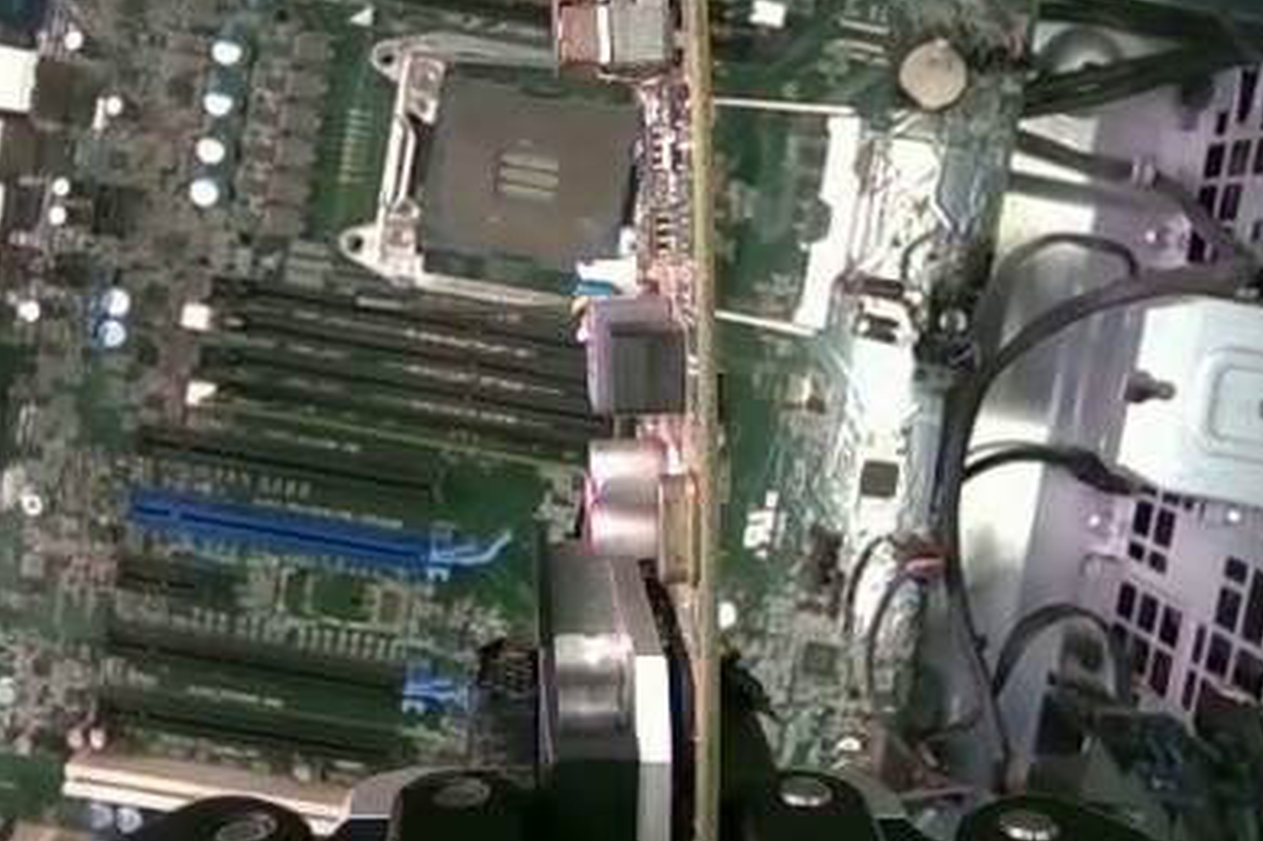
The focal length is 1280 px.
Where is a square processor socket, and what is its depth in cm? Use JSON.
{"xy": [527, 173], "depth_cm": 37.8}
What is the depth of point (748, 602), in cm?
38.9
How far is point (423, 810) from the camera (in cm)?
10.4
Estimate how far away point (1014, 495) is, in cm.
40.2
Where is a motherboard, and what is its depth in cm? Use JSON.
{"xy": [280, 215], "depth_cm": 37.7}
